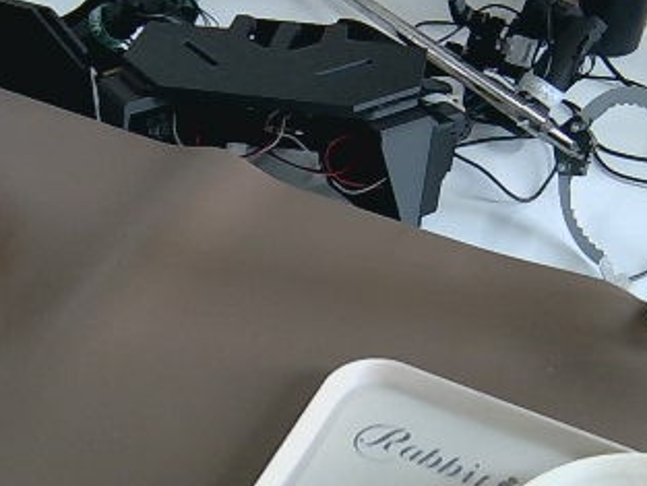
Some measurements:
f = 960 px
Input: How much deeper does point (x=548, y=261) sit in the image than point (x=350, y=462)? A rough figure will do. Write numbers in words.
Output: Twelve inches
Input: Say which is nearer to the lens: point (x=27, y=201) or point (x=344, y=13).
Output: Point (x=27, y=201)
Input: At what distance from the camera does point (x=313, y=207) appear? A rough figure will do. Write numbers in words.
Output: Twenty-seven inches
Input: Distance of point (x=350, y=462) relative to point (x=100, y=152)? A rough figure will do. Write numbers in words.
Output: Thirteen inches
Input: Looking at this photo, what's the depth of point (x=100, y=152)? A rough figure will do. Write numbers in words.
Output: Twenty-nine inches
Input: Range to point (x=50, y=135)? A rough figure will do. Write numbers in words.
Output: Twenty-nine inches
